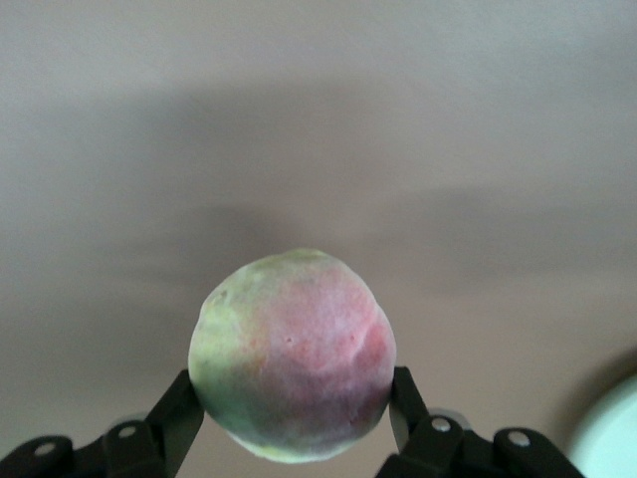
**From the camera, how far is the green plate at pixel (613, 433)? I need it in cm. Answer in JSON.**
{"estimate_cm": 30}

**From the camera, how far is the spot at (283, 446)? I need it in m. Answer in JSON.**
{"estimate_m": 0.12}

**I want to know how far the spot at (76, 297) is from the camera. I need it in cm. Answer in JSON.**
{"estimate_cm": 30}

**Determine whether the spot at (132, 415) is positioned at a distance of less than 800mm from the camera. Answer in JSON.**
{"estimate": true}

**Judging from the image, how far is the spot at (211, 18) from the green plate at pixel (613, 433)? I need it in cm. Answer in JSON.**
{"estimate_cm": 41}

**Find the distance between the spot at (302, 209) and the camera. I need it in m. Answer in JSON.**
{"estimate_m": 0.25}

